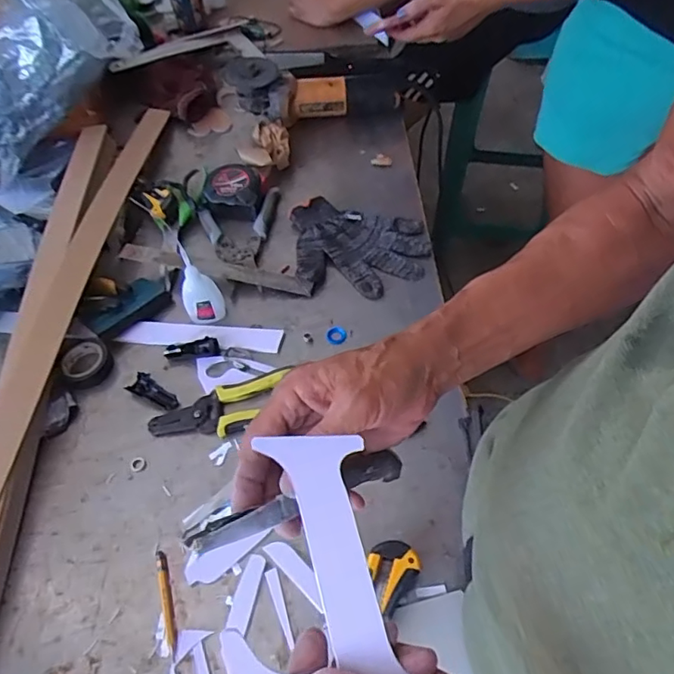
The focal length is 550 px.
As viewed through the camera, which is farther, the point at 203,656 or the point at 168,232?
the point at 168,232

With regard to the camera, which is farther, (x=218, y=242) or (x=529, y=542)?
(x=218, y=242)

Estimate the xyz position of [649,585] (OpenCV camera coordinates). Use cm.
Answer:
(13.4, 10.6, 23.4)

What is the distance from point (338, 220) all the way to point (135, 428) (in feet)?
1.21

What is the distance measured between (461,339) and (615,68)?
65.3cm

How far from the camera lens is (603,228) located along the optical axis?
14.84 inches

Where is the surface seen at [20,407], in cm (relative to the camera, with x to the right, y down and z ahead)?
(-32.8, 7.3, 56.7)

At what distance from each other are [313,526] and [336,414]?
66 millimetres

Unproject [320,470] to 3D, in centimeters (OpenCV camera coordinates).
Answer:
(-0.8, 6.4, 26.4)

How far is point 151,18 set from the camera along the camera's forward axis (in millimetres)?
1131

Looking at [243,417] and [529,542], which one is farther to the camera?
[243,417]

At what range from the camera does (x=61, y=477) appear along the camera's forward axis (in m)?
0.56

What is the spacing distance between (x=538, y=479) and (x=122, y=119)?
89.6 cm

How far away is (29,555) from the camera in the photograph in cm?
51.0

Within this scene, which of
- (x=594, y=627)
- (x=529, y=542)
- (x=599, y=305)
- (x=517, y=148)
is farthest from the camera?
(x=517, y=148)

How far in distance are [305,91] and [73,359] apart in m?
0.53

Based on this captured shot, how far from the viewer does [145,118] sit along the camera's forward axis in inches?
36.09

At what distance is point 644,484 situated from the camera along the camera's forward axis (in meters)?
0.24

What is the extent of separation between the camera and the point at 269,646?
17.60 inches

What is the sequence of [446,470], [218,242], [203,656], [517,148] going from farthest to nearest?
[517,148] > [218,242] > [446,470] > [203,656]

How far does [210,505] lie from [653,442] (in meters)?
0.40

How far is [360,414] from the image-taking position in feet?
1.01

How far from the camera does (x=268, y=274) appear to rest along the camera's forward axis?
0.69 meters
